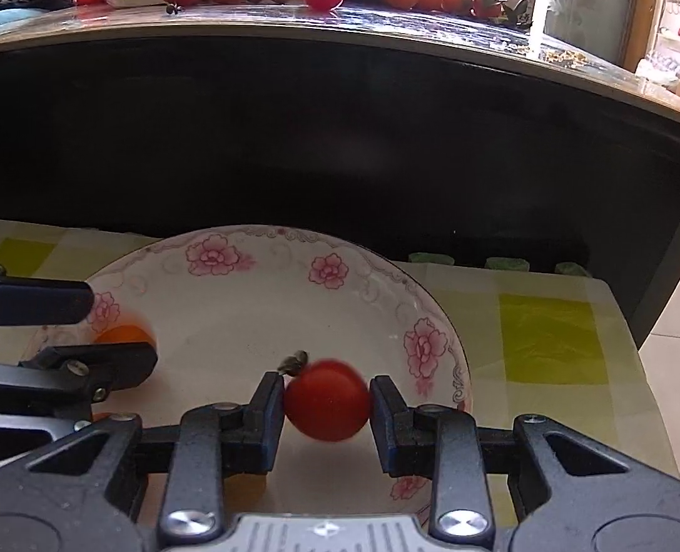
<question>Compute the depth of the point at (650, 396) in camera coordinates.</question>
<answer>Approximately 7.5 inches</answer>
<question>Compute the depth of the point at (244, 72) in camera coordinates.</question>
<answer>Approximately 8.3 inches</answer>
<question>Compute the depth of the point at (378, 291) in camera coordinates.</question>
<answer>Approximately 8.4 inches</answer>
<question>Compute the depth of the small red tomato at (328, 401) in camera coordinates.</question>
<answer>Approximately 5.2 inches</answer>
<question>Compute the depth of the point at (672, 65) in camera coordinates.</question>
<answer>Approximately 57.6 inches</answer>
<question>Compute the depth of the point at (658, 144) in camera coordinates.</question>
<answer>Approximately 8.1 inches</answer>
